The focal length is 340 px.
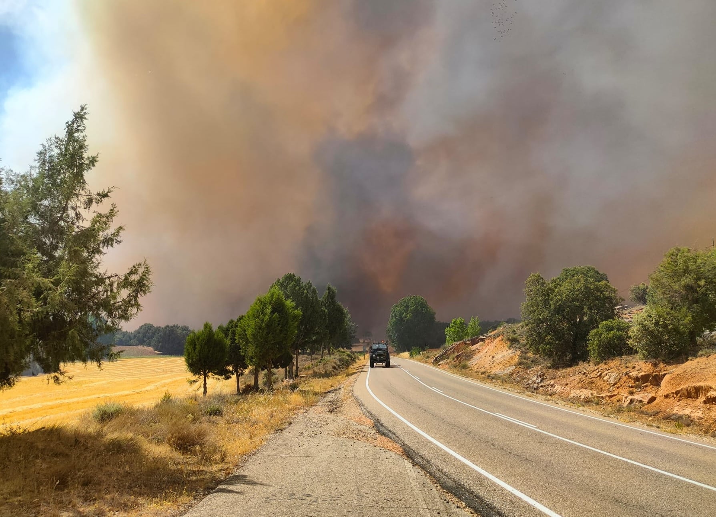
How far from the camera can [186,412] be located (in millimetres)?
13781

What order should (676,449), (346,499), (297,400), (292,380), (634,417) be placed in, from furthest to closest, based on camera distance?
(292,380) > (297,400) > (634,417) > (676,449) > (346,499)

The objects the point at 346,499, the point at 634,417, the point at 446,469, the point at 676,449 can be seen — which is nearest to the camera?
the point at 346,499

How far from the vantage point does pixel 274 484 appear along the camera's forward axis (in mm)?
6570

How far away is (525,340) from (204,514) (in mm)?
30941

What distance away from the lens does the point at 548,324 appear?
26219 millimetres

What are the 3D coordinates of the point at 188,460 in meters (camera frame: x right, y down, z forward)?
(-4.46, 5.32, 8.95)

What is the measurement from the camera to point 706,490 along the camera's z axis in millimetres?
6203

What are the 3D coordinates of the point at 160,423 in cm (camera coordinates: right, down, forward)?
(-650, 542, 1117)

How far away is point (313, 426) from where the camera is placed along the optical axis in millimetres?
12102

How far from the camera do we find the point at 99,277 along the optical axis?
1041 centimetres

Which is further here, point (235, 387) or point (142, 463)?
point (235, 387)

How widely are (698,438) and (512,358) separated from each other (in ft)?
75.6

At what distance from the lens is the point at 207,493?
672 cm

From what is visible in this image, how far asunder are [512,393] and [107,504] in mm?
20392

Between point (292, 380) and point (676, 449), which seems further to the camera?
point (292, 380)

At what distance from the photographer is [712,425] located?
11.7 m

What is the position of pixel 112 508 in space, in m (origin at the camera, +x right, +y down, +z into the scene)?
(-4.39, 4.48, 6.09)

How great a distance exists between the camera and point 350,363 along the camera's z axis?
201ft

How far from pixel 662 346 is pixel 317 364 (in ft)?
137

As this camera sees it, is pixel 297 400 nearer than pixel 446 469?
No

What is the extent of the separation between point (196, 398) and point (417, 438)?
19.9m

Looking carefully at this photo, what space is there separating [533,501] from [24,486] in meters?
9.40
